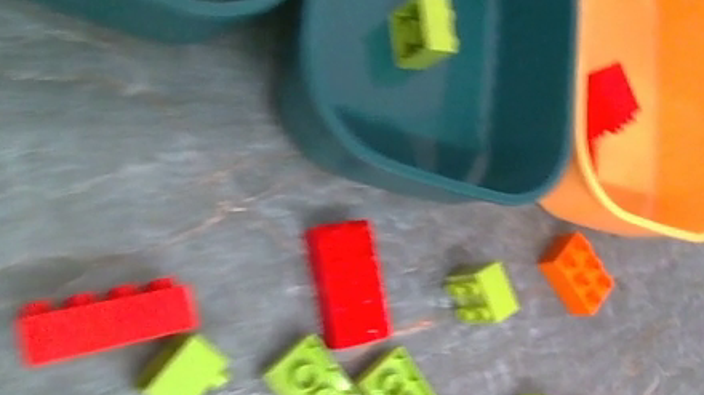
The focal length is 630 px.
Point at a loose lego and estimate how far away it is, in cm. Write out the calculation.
Pixel: (349, 283)
Edges: (337, 225), (361, 344)
Size in the image = sqrt((361 - 337)^2 + (344 - 225)^2) = 121 px
Physical size ≈ 6.2 cm
Distance = focal length * physical size / size in the image = 630 * 6.2 / 121 = 32.3 cm
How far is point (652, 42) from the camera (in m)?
0.51
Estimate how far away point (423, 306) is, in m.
0.37
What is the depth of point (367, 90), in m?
0.36
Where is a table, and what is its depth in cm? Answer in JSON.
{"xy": [80, 179], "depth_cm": 27.3}
